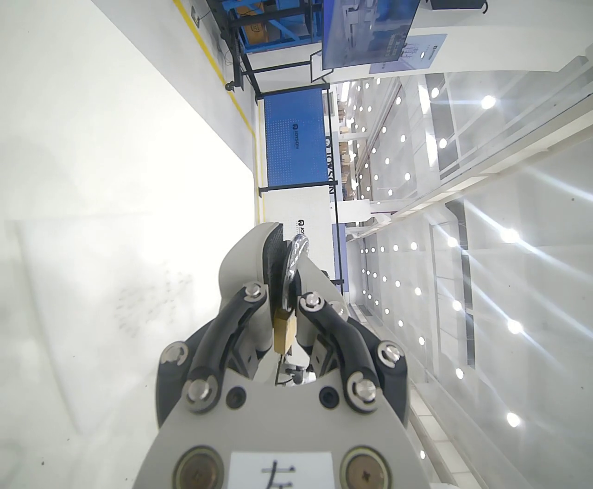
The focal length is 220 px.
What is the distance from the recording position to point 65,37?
0.167m

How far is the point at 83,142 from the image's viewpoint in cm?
19.6

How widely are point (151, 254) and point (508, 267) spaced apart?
5453 mm

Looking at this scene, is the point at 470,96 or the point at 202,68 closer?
the point at 202,68

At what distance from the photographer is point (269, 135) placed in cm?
333.6

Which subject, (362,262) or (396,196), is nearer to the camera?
(396,196)

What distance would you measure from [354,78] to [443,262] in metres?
4.521

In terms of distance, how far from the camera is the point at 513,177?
3.599 meters

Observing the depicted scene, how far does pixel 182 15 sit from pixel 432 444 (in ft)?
26.040

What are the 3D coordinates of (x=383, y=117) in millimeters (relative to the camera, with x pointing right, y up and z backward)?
(2651, 3496, -5973)

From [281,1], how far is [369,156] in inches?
229.79

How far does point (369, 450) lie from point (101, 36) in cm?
37.6

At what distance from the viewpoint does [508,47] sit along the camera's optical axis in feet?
6.991

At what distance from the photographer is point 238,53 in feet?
6.964

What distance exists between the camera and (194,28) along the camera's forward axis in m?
1.604

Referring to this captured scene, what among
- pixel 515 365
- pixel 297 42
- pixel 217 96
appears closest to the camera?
pixel 217 96

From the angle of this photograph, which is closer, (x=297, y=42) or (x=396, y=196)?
(x=297, y=42)

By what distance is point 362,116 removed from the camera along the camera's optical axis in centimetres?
651.2

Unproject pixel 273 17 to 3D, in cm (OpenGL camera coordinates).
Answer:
(-12.9, 203.4, -185.6)

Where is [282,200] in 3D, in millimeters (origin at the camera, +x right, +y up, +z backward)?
(-74, 661, -3318)

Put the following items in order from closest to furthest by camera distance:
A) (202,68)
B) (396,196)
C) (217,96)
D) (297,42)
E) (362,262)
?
(202,68)
(217,96)
(297,42)
(396,196)
(362,262)

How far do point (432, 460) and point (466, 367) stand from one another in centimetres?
214.4

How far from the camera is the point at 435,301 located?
5497 millimetres
